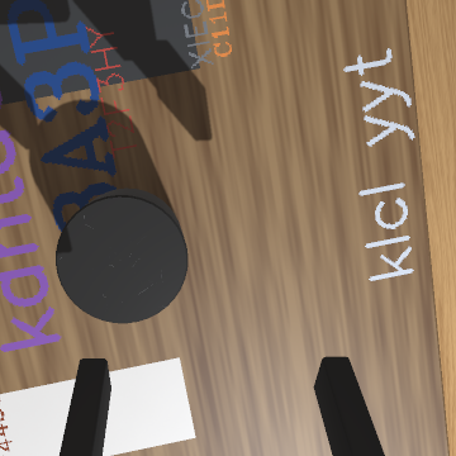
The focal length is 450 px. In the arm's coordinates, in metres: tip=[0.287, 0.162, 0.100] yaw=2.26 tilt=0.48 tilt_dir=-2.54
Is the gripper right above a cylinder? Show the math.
Cylinder: at (122, 256)
Going straight down, the gripper lands at: (193, 295)
Offset right in the picture ≈ -0.030 m
Offset up in the picture ≈ 0.027 m
Picture right, in the arm's axes = (cos(yaw), sin(yaw)) = (cos(2.26), sin(2.26)) = (-0.636, 0.772)
Picture up, in the arm's axes = (-sin(yaw), cos(yaw)) = (-0.772, -0.636)
Move = offset right × picture right + offset up × picture up = -0.030 × (-0.636, 0.772) + 0.027 × (-0.772, -0.636) = (-0.002, -0.040) m
Goal = tip + move = (0.287, 0.162) + (-0.002, -0.040) = (0.285, 0.122) m
Distance to move = √((-0.002)² + (-0.040)²) = 0.040 m
Lined up (within 0.02 m)? 0.040 ≥ 0.02, so no
